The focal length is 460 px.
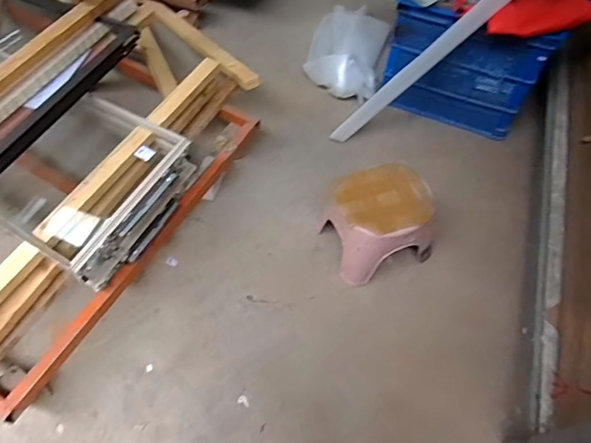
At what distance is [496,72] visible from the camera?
1682mm

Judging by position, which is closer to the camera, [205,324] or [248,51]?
[205,324]

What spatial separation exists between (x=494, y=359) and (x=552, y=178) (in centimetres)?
64.4

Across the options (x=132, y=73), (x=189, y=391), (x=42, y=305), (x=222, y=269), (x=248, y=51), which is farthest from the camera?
(x=248, y=51)

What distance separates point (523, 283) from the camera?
5.149 feet

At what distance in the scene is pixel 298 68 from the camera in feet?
6.983

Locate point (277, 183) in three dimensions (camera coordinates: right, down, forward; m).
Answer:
(-0.073, -0.150, 1.765)

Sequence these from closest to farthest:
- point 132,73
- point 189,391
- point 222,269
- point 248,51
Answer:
point 189,391, point 222,269, point 132,73, point 248,51

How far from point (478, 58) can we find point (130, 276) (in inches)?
55.31

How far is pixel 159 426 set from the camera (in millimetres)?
1348

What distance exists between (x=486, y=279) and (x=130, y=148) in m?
1.231

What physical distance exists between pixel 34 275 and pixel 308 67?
1.493 meters

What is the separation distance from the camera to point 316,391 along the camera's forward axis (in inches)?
54.79

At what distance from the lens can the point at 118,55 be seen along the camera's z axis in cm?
137.5

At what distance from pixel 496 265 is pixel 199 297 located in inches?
39.47

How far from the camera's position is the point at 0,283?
43.62 inches

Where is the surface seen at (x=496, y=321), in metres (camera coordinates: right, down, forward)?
(0.647, 0.321, 1.596)

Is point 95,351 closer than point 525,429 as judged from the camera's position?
No

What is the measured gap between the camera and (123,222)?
118.0 centimetres

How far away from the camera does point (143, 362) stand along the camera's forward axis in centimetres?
142.0

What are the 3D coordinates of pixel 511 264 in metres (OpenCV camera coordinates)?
(0.703, 0.135, 1.600)

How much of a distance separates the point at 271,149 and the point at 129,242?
716mm

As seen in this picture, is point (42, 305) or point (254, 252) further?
point (254, 252)
